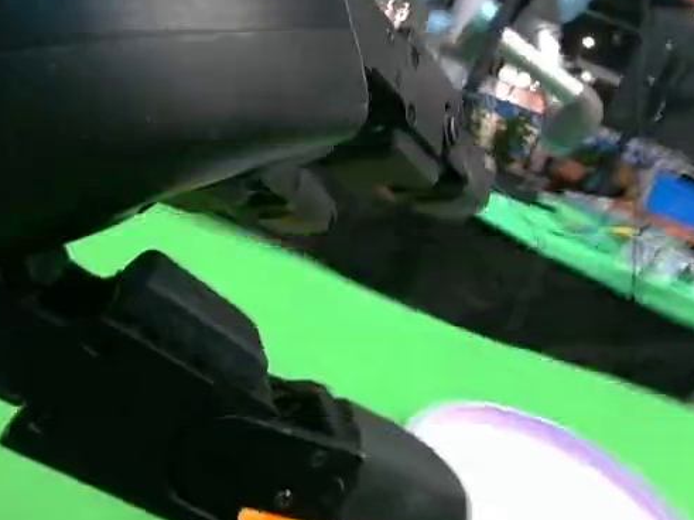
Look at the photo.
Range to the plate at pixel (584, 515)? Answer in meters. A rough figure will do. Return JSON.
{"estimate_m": 0.35}
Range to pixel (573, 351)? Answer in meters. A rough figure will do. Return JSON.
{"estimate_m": 1.02}
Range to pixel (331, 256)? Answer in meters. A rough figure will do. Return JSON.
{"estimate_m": 1.01}
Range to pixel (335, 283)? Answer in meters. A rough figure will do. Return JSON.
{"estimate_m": 0.65}
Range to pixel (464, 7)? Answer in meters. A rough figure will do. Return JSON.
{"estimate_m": 1.70}
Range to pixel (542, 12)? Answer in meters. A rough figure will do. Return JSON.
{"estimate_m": 1.72}
